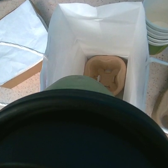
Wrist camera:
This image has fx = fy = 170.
- Given the gripper's current pointing direction, how far ahead of the fingertips is the brown cardboard carrier @ x=105, y=73? Round it.
- 34 centimeters or so.
- quick check: the brown cardboard carrier @ x=105, y=73 left or right of the tool tip
- Right.
- How far would my fingertips travel in a straight line to get to the takeout coffee @ x=76, y=144? Round it.
- I'd put it at 4 centimeters.
